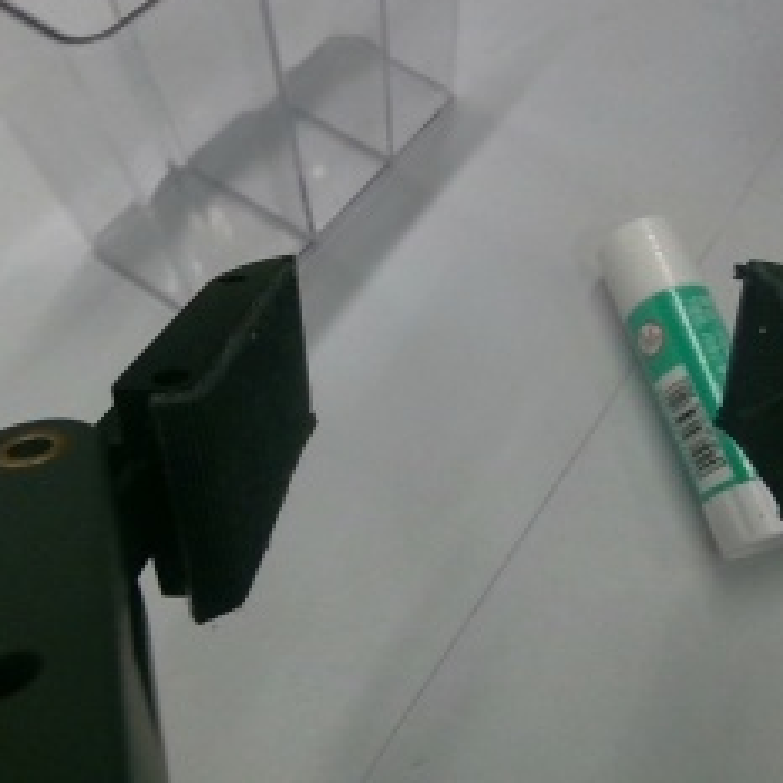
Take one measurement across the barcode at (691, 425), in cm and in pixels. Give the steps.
Real span ≈ 3.1 cm
Edge pixels: (669, 374), (717, 485)
Span in the image = √((717 - 669)² + (485 - 374)²) = 121 px
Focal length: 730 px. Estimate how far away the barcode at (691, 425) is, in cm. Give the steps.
Depth = focal length · real span / span in the image = 730 · 3.1 / 121 = 18.7 cm
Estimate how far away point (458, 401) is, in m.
0.211
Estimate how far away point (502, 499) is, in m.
0.198
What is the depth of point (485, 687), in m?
0.175
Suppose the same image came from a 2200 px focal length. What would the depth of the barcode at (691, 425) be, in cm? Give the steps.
Depth = focal length · real span / span in the image = 2200 · 3.1 / 121 = 56.4 cm
